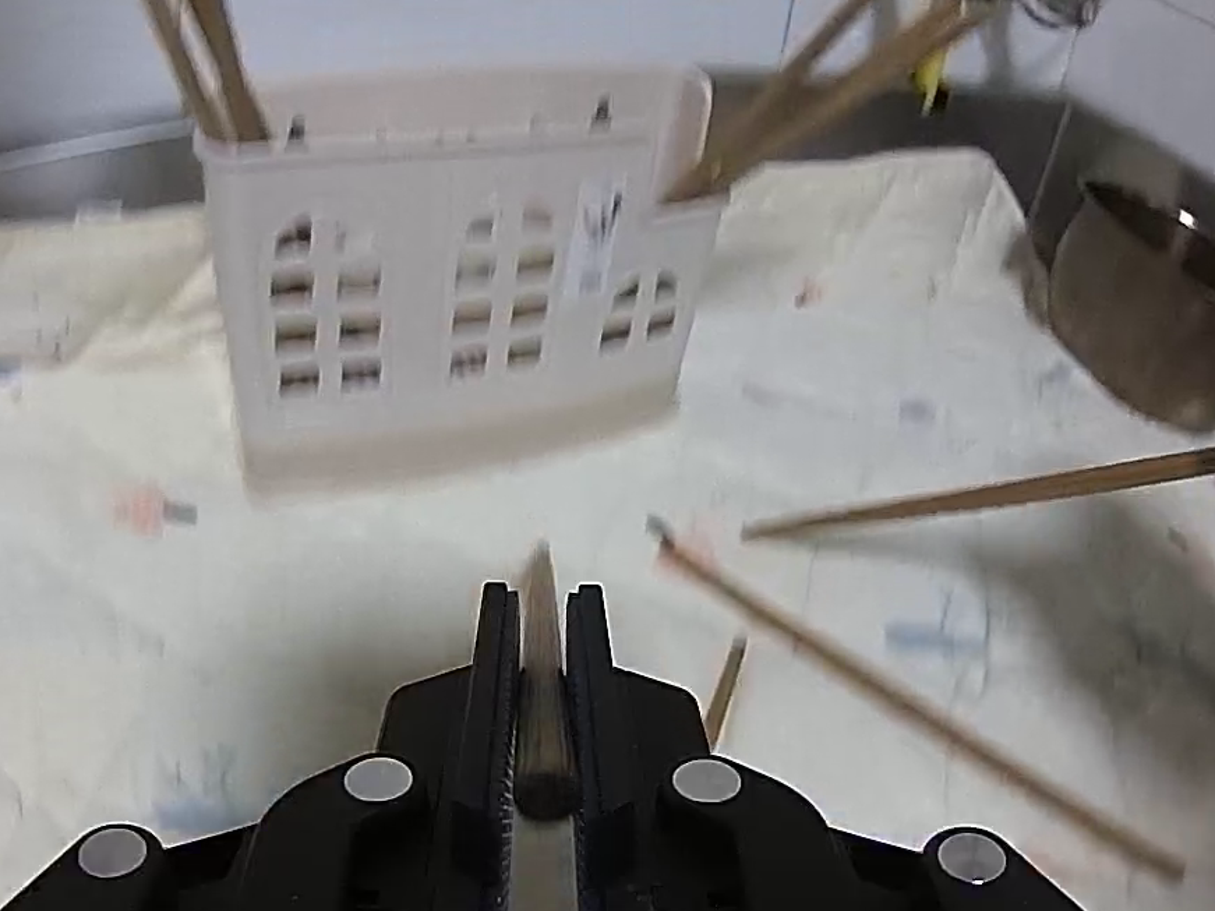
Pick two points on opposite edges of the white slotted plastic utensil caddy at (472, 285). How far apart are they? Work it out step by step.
Actual size ≈ 14.9 cm
Edges: (449, 71), (491, 454)
Size in the image = √((491 - 449)² + (454 - 71)²) = 385 px
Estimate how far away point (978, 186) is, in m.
0.548
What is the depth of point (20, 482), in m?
0.295
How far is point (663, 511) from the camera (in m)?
0.335
